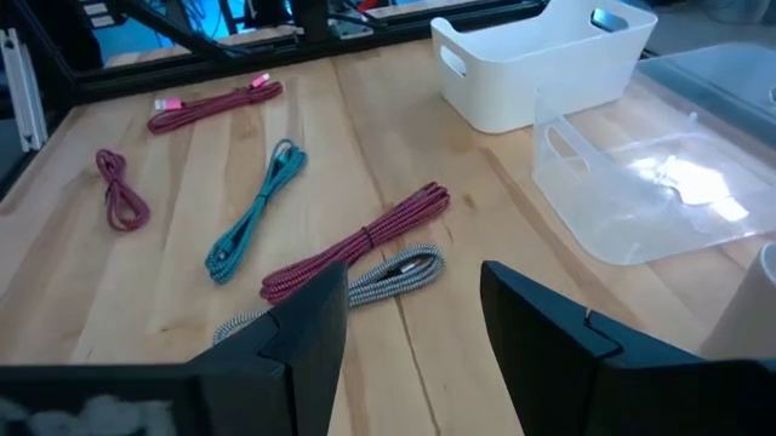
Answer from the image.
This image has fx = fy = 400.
how much do i slide the jaws over and up or down so they're lined up on the white bin seen at 500,84
(in cm) Tell me briefly.
Jog 9 centimetres to the right and 4 centimetres up.

Determine the axial distance between the fingertips and the white bin seen at 500,84. (in cm) Tell me briefly.
The white bin seen at 500,84: 28 centimetres.

